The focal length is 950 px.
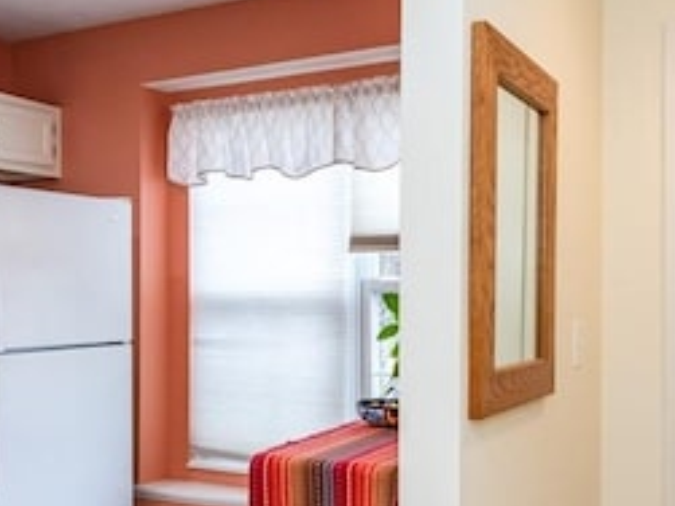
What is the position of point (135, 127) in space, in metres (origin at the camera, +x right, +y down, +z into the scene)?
(-0.83, -0.50, 3.85)

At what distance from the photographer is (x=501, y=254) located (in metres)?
1.97

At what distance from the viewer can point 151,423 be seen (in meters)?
3.83

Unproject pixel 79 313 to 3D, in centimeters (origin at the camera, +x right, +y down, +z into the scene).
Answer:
(-94, 22, 339)

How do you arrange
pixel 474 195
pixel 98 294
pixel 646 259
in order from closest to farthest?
pixel 474 195 → pixel 646 259 → pixel 98 294

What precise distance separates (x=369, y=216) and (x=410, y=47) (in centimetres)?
172

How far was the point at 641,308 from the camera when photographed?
291cm

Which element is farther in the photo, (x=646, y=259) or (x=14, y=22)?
(x=14, y=22)

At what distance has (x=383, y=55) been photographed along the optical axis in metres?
3.43

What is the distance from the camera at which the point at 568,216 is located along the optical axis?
8.32 ft

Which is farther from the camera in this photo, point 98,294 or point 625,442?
point 98,294

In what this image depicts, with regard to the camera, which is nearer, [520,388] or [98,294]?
[520,388]

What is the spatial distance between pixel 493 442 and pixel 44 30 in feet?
9.53

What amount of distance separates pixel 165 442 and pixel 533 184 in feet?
7.42

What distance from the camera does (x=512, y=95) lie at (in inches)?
79.7

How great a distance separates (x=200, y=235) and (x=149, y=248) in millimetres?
216

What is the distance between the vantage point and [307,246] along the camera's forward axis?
3.65m

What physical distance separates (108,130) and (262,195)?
723 millimetres

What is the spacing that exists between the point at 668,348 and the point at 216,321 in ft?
5.76

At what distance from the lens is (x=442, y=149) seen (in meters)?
1.76

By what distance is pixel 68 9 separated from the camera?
3708mm

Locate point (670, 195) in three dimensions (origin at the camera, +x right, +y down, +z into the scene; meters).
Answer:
(0.97, -0.16, 2.87)

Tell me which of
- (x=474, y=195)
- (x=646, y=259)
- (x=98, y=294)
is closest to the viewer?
(x=474, y=195)
